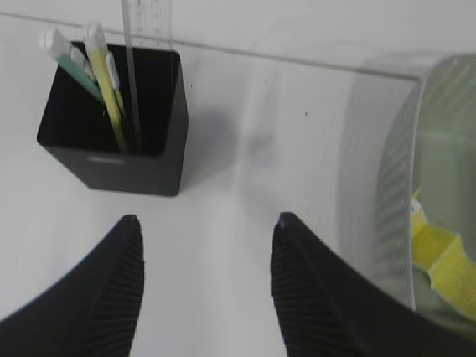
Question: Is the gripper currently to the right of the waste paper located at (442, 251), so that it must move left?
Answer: no

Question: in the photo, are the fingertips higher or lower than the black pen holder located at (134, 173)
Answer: lower

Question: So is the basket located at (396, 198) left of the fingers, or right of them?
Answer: right

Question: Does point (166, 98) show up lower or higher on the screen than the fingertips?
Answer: higher

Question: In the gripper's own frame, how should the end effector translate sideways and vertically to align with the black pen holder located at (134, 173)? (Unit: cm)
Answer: 4.2 cm left; 5.3 cm down

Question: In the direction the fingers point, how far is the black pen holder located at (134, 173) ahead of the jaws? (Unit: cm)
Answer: roughly 12.8 cm

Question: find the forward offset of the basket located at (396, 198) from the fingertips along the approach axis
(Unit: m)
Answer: roughly 0.109 m

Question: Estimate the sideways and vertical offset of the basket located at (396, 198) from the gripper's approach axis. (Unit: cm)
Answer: 11.7 cm right; 6.1 cm down

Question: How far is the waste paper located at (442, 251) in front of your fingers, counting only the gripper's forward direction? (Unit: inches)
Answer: roughly 4.8 in

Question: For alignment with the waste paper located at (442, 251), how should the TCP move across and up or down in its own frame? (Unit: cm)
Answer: 16.5 cm right; 11.4 cm down

